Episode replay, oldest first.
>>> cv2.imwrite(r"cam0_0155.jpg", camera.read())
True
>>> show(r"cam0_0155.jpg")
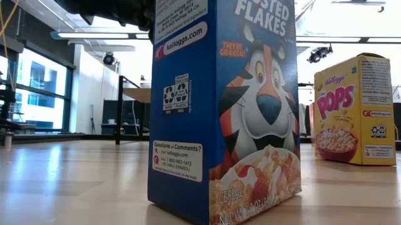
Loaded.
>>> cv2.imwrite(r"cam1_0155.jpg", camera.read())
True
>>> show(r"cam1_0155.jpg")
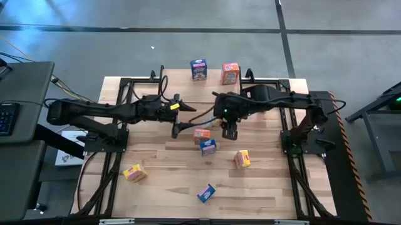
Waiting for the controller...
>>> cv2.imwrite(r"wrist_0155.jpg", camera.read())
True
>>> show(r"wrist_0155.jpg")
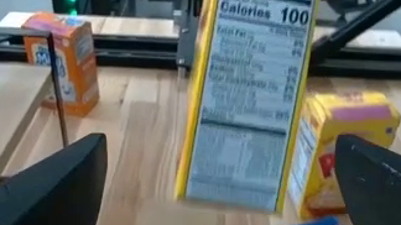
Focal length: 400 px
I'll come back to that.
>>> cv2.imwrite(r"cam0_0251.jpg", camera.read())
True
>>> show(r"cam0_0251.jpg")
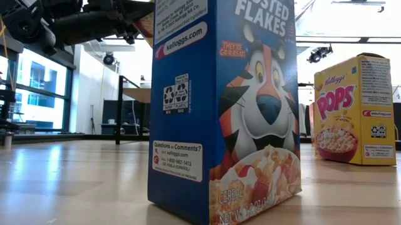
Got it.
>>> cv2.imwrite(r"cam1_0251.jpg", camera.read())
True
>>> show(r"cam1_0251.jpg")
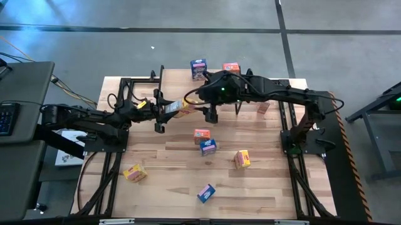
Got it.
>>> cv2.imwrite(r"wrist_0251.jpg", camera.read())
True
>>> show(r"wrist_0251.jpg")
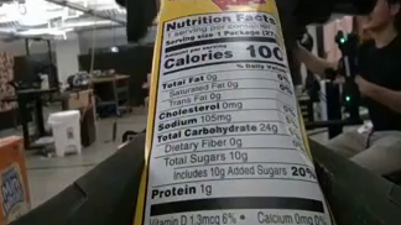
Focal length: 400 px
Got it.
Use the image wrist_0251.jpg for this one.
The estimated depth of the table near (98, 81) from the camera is 604.1 centimetres.
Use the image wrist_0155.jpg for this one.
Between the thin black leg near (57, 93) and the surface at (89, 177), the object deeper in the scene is the thin black leg near (57, 93).
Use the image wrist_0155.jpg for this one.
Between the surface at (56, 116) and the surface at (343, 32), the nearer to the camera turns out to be the surface at (56, 116).
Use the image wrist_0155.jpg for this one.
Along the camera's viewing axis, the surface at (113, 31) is 72.1 centimetres out.
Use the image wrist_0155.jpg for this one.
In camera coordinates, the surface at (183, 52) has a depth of 62.8 centimetres.
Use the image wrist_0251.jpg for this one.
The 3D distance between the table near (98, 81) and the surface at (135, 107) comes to 74.7 centimetres.
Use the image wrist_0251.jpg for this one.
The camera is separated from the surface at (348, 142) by 231.0 centimetres.
